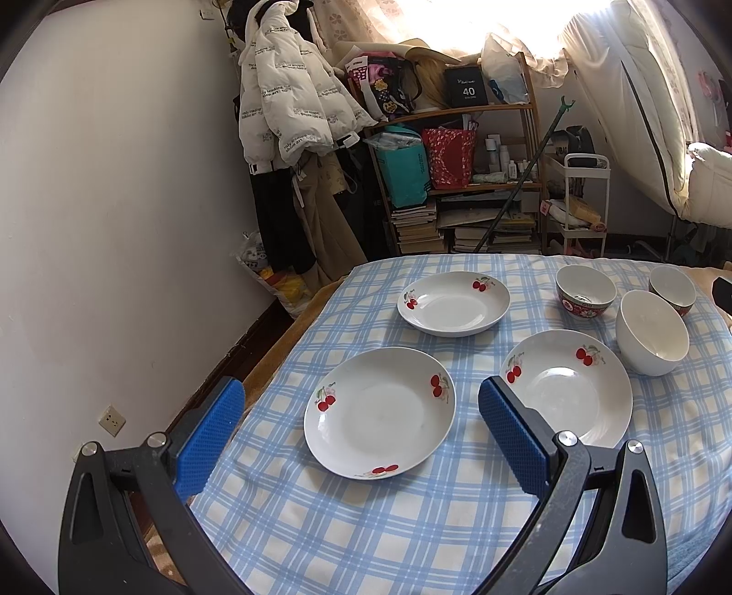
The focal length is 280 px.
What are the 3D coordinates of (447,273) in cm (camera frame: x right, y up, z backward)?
(15.9, 4.6, -51.2)

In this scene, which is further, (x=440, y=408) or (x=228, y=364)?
(x=228, y=364)

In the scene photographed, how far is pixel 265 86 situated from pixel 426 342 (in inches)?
33.38

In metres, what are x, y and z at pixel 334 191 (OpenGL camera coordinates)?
(-0.113, 0.438, -1.101)

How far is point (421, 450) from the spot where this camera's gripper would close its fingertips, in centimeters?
20.2

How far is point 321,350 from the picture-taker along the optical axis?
47.0 cm

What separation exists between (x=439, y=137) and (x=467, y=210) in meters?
0.34

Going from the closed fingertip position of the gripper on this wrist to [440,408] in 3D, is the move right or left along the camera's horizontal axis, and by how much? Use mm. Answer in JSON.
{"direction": "right", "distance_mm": 92}

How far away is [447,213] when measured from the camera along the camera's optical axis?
45.18 inches

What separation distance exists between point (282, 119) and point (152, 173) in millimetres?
557

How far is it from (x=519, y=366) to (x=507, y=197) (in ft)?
3.12

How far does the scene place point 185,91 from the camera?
77.6 centimetres

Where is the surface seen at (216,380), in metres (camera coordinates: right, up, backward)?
(-0.622, -0.351, -1.054)

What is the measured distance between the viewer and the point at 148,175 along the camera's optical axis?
743mm

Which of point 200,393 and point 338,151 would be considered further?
point 338,151

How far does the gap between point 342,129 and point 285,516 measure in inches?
40.53

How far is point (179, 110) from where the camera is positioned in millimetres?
782

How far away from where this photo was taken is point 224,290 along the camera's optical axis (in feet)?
3.66

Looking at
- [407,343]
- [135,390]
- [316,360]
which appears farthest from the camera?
[135,390]

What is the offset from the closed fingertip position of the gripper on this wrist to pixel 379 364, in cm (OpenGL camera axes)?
(2.4, -5.7, -25.1)

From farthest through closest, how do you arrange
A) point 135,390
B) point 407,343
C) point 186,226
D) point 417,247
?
point 417,247 > point 186,226 > point 135,390 > point 407,343

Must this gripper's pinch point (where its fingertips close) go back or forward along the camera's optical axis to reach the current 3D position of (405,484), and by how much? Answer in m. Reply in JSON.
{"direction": "forward", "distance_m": 0.117}

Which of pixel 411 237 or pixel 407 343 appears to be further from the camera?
pixel 411 237

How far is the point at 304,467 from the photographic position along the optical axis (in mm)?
286

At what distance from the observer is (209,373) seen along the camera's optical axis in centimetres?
105.1

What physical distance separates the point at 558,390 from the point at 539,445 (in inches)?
11.68

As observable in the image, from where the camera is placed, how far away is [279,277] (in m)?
1.17
